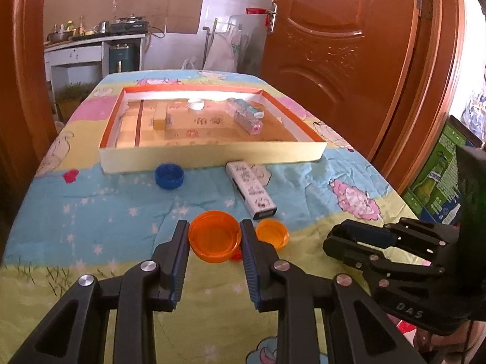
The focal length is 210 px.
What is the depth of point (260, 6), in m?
1.731
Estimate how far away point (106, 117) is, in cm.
31.7
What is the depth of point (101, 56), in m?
1.304
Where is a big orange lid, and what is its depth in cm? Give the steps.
Position in the image: (214, 237)
Opposite edges: (214, 210), (214, 263)
Span in pixels = 263 - 210 = 53 px
True span ~ 3.1 cm
Depth = focal length * true span / span in pixels = 210 * 3.1 / 53 = 12.3 cm
